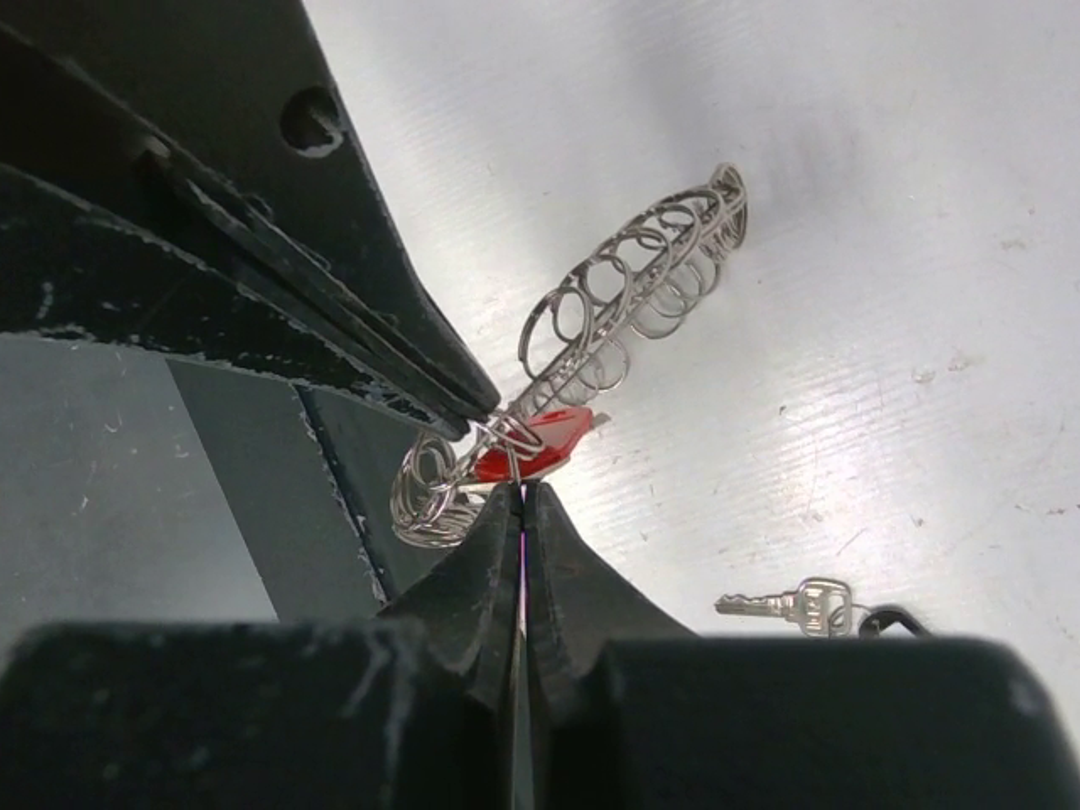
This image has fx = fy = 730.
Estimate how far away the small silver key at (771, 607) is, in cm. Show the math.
True span ≈ 5.3 cm
Endpoints: (716, 607), (851, 607)
Span in the image = 851 − 716 = 135 px
Depth = focal length × true span ÷ span in the image = 730 × 5.3 ÷ 135 = 28.7 cm
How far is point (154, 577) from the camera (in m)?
0.40
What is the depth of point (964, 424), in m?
0.26
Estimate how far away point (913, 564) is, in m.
0.28
